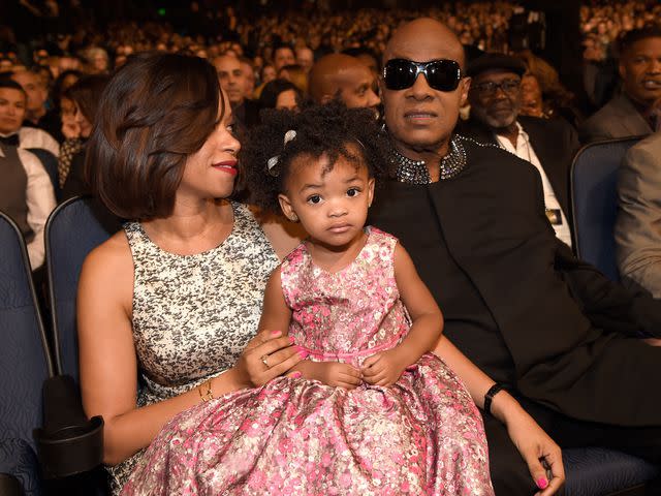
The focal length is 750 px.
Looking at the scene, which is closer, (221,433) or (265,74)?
(221,433)

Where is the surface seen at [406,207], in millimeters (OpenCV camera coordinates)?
(256, -137, 2541)

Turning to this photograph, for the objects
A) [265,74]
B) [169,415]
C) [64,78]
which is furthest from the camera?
[265,74]

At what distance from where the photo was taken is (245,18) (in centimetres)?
2380

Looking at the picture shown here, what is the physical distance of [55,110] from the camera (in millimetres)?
7441

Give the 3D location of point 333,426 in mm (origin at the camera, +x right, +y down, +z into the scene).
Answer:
(6, 403, 1708)

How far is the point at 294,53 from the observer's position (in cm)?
1140

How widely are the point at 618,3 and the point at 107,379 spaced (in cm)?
2143

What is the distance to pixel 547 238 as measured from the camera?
2.59 meters

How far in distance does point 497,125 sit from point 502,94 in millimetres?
209

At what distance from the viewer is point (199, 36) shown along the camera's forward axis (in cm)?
1797

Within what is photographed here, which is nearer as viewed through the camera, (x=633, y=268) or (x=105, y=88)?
(x=105, y=88)

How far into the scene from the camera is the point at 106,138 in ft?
6.90

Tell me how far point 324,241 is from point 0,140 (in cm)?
435

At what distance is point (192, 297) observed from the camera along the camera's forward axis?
85.7 inches

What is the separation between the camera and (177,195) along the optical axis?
2242 millimetres

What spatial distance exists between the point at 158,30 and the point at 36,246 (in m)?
16.3

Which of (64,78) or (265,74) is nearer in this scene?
(64,78)

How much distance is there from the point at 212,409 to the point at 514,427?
0.83 meters

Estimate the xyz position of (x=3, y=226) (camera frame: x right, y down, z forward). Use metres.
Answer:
(-0.99, -0.06, 2.29)

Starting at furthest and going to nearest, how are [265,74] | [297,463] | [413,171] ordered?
[265,74] → [413,171] → [297,463]

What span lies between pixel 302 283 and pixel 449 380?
18.8 inches

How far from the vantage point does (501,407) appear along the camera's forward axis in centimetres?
212
